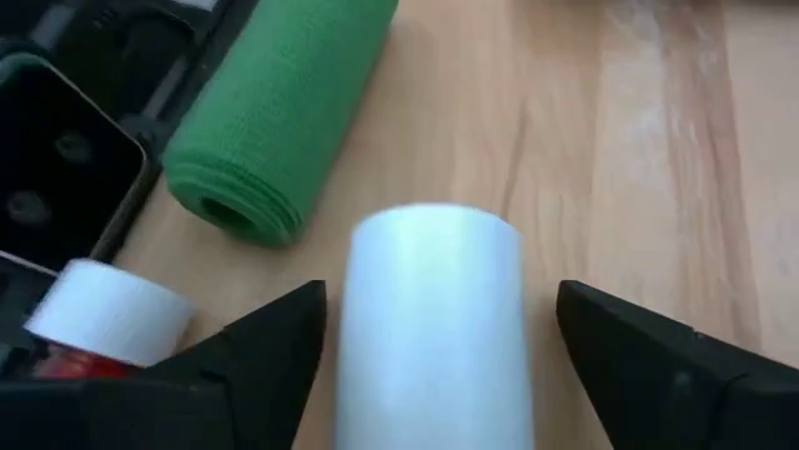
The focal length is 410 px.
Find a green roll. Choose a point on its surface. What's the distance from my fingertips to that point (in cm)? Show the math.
Where the fingertips would meet: at (441, 296), depth ≈ 10.9 cm
Green roll: at (281, 119), depth ≈ 10.1 cm
Forward = object depth - fingertip depth = 10.1 - 10.9 = -0.8 cm
Right of the fingertips ≈ -4.1 cm
Down from the fingertips ≈ -4.6 cm
Distance = √(forward² + right² + down²) = √((-0.8)² + (-4.1)² + (-4.6)²) = 6.2 cm
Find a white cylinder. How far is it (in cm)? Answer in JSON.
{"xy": [431, 330], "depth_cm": 7.7}
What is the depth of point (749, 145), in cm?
12.8
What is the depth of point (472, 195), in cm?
12.3
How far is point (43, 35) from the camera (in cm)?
10.3
